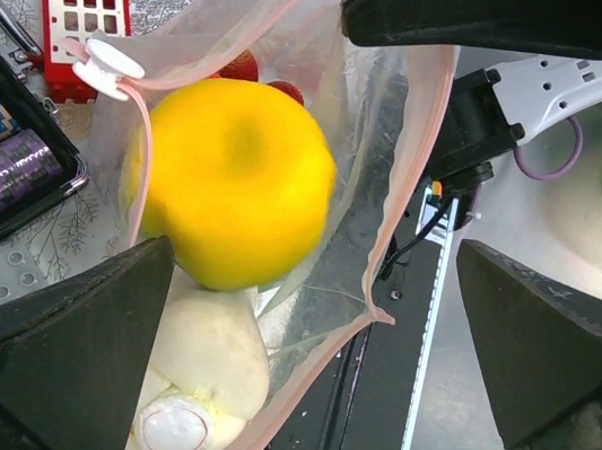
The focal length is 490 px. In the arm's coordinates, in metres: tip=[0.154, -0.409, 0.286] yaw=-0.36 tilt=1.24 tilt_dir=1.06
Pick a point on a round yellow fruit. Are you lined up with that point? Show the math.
Round yellow fruit: at (234, 178)
Spot straight below the gripper: (306, 252)
Error right in the image ≈ -0.025 m
Error up in the image ≈ 0.019 m
Image right, in the arm's axes = (cos(yaw), sin(yaw)) = (cos(-0.36), sin(-0.36)) = (0.936, -0.352)
Image up, in the arm's axes = (-sin(yaw), cos(yaw)) = (0.352, 0.936)
Move = error right × image right + error up × image up = -0.025 × (0.936, -0.352) + 0.019 × (0.352, 0.936) = (-0.017, 0.027) m
New position = tip + move = (0.154, -0.409) + (-0.017, 0.027) = (0.137, -0.382) m
Distance to move = √((-0.017)² + 0.027²) = 0.032 m
Lined up (within 0.02 m)? 0.032 ≥ 0.02, so no
